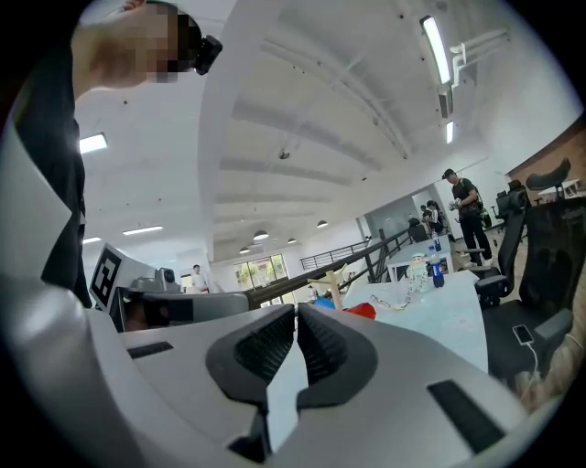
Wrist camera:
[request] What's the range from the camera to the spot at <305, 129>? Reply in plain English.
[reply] The camera is 2.62m from the spot at <305, 129>.
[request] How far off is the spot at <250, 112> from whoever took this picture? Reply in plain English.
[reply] The camera is 1.94m from the spot at <250, 112>.
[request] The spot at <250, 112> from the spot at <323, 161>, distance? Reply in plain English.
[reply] I'd say 2.63m.
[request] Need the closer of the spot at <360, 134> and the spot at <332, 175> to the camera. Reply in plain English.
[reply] The spot at <360, 134> is closer.
